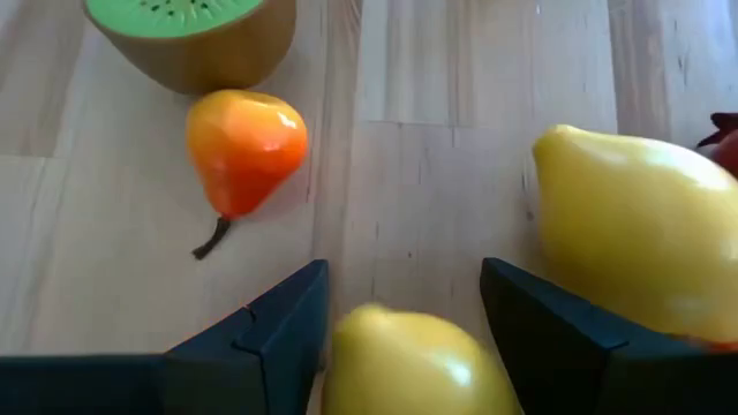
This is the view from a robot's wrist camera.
> In order to align with the orange pear-shaped fruit seen at (x=246, y=145), should the arm translate left or right? Tell me briefly.
left
> from the fingertips, is the lemon seen at (x=634, y=231) under 10 cm away
Yes.
> Need the vertical delta between the gripper's pointing axis and the orange pear-shaped fruit seen at (x=246, y=145) in end-effector coordinates. [centimeters] Answer in a sentence.
Jog 3.8 cm up.
